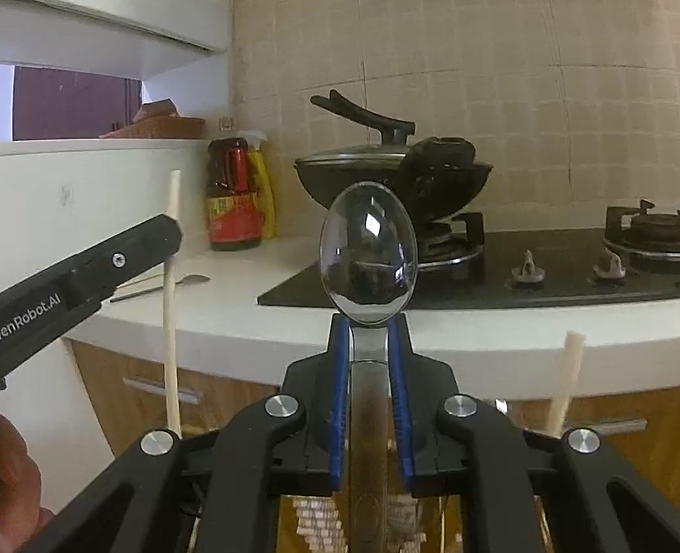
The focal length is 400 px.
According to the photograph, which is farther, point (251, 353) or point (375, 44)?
point (375, 44)

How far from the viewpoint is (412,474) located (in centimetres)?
7.0

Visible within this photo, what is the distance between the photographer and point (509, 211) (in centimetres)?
81.1

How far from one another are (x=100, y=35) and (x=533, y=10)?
94.0 cm

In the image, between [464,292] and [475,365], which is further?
[464,292]

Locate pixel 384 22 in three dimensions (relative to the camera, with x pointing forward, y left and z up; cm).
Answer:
(78.6, -9.5, 57.6)

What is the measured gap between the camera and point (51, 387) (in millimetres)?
498

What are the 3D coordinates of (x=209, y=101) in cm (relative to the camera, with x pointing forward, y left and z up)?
(94.8, 35.0, 44.7)

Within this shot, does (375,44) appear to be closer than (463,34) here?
No

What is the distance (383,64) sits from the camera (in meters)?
0.816

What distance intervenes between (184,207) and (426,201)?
0.546 m

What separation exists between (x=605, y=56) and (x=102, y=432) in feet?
4.095

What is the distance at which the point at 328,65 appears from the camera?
857 mm

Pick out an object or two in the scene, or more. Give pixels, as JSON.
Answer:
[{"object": "metal spoon", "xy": [369, 258]}]

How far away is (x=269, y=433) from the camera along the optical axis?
0.073 metres

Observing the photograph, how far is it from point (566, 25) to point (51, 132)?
1786mm

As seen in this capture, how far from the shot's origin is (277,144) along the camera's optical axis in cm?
95.2

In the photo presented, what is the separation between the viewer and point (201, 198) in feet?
2.852
